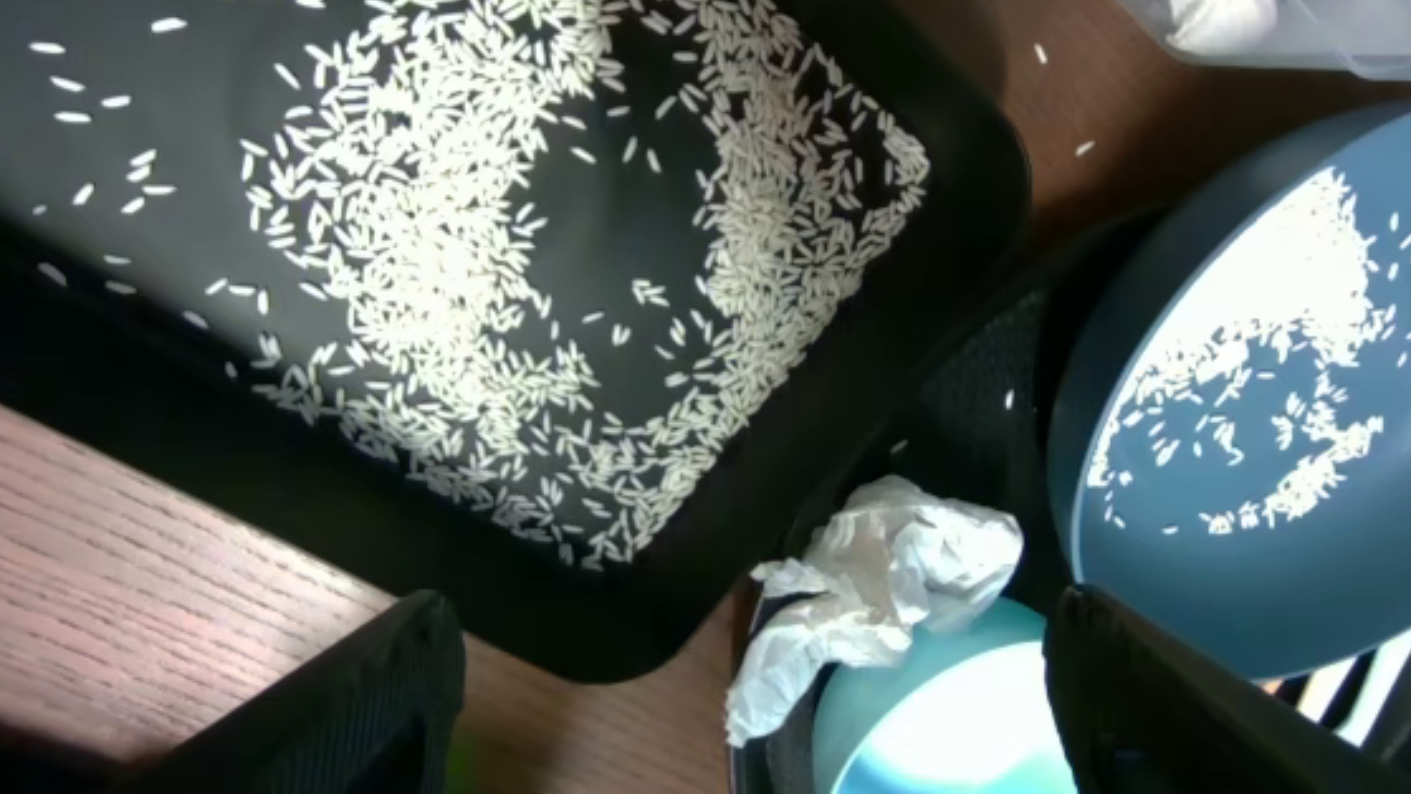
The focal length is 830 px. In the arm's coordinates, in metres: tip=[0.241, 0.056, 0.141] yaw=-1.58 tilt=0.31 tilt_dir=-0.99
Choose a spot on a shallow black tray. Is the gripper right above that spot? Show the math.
Shallow black tray: at (97, 362)
Spot straight below the gripper: (622, 318)
Gap right in the image ≈ -0.127 m
Gap up in the image ≈ -0.001 m
Image right, in the arm's axes = (cos(yaw), sin(yaw)) = (cos(-1.58), sin(-1.58)) = (-0.009, -1.000)
Image up, in the arm's axes = (-sin(yaw), cos(yaw)) = (1.000, -0.009)
Move = gap right × image right + gap up × image up = -0.127 × (-0.009, -1.000) + (-0.001) × (1.000, -0.009) = (0.000, 0.127) m
Goal = tip + move = (0.241, 0.056) + (0.000, 0.127) = (0.241, 0.183) m
Length of the move = √(0.000² + 0.127²) = 0.127 m
Lined up (within 0.02 m)? 0.127 ≥ 0.02, so no
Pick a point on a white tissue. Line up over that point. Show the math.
White tissue: at (911, 557)
Spot straight below the gripper: (622, 318)
Gap right in the image ≈ 0.078 m
Gap up in the image ≈ -0.068 m
Image right, in the arm's axes = (cos(yaw), sin(yaw)) = (cos(-1.58), sin(-1.58)) = (-0.009, -1.000)
Image up, in the arm's axes = (-sin(yaw), cos(yaw)) = (1.000, -0.009)
Move = gap right × image right + gap up × image up = 0.078 × (-0.009, -1.000) + (-0.068) × (1.000, -0.009) = (-0.069, -0.077) m
Goal = tip + move = (0.241, 0.056) + (-0.069, -0.077) = (0.172, -0.021) m
Length of the move = √((-0.069)² + (-0.077)²) = 0.103 m
Lined up to begin with (within 0.02 m)? 0.103 ≥ 0.02, so no
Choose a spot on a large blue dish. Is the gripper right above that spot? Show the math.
Large blue dish: at (1283, 600)
Spot straight below the gripper: (622, 318)
Gap right in the image ≈ 0.233 m
Gap up in the image ≈ -0.114 m
Image right, in the arm's axes = (cos(yaw), sin(yaw)) = (cos(-1.58), sin(-1.58)) = (-0.009, -1.000)
Image up, in the arm's axes = (-sin(yaw), cos(yaw)) = (1.000, -0.009)
Move = gap right × image right + gap up × image up = 0.233 × (-0.009, -1.000) + (-0.114) × (1.000, -0.009) = (-0.116, -0.232) m
Goal = tip + move = (0.241, 0.056) + (-0.116, -0.232) = (0.125, -0.176) m
Length of the move = √((-0.116)² + (-0.232)²) = 0.259 m
Lined up (within 0.02 m)? 0.259 ≥ 0.02, so no
